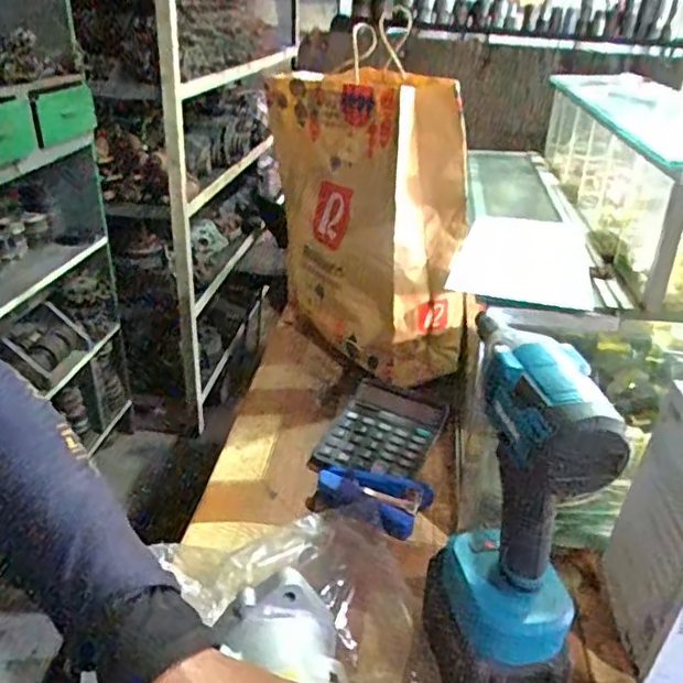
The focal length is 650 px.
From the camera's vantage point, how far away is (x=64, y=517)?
13.94 inches

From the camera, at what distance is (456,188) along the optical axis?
857 mm

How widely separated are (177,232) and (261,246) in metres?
0.797

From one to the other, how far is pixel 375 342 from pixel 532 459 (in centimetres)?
52.6

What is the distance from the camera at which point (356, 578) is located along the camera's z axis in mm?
575

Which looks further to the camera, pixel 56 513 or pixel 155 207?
pixel 155 207

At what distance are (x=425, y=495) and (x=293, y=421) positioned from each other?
0.688 ft

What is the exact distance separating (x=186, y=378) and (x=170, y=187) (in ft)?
2.103

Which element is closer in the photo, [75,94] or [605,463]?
[605,463]

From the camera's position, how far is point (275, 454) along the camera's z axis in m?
0.778

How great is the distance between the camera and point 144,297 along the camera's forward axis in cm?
212.2

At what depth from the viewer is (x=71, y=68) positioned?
5.563 ft

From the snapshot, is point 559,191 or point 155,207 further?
point 155,207

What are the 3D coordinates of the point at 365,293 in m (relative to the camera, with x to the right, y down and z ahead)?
(0.033, -0.066, 0.903)

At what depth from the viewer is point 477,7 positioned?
3.686ft

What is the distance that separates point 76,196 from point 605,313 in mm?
1773

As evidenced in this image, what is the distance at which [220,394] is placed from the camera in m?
2.509

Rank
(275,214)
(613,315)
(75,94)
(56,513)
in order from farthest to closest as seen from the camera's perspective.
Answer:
(275,214) > (75,94) > (613,315) > (56,513)

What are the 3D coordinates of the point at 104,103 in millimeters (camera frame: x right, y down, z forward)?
(-682, -685, 1873)

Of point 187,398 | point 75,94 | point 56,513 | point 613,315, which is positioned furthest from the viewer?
point 187,398

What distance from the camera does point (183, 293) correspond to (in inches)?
82.37

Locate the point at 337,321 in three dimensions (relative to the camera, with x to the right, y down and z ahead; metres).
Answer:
(-0.006, -0.030, 0.972)

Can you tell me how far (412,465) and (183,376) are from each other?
62.59 inches
